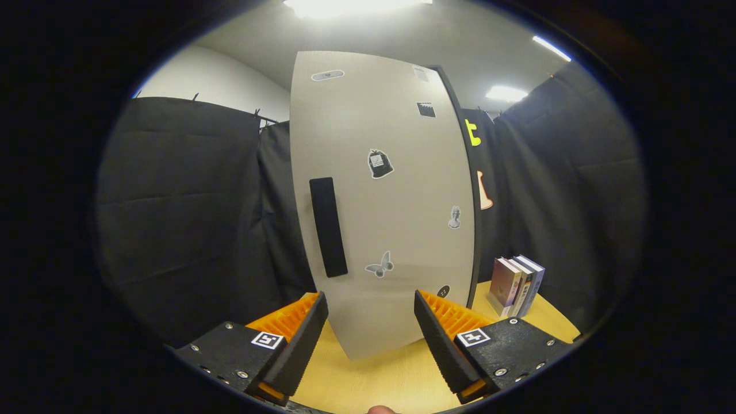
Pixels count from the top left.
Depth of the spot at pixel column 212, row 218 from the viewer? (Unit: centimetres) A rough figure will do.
68 centimetres
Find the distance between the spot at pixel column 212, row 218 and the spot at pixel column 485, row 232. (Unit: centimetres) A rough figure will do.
159 centimetres
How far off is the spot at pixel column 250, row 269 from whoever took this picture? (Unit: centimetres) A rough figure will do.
84 centimetres
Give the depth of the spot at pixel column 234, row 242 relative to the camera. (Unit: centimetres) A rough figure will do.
78 centimetres
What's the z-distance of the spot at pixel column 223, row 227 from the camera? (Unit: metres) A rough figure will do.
0.73 metres
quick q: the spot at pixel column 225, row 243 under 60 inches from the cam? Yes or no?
yes
